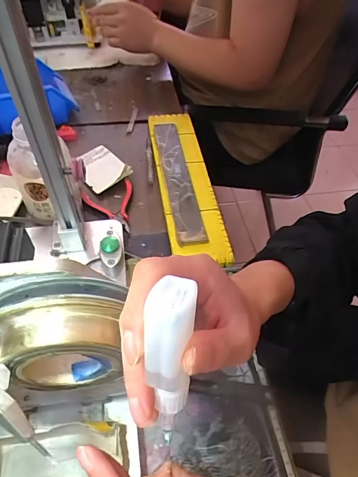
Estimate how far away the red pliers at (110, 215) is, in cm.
53.7
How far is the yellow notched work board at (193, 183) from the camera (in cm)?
57.3
